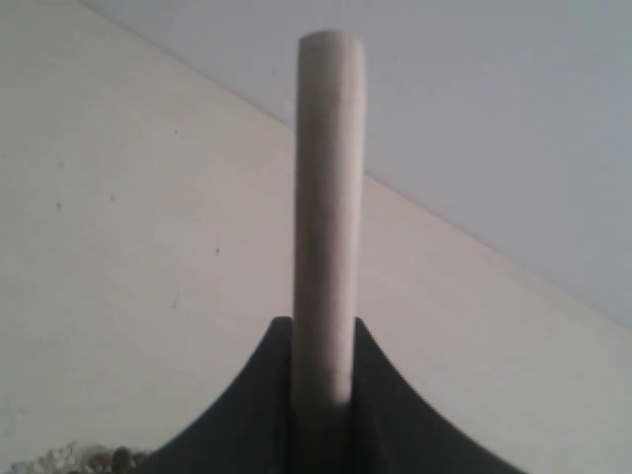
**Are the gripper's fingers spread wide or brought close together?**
Close together

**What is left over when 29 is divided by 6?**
5

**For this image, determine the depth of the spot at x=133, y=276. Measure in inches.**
about 10.8 in

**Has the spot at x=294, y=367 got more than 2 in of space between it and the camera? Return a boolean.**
true

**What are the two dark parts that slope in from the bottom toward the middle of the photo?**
Gripper fingers

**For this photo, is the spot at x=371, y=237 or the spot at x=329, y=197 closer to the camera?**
the spot at x=329, y=197

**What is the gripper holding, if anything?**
It is holding a long, pale, rod-shaped object with a rounded end.

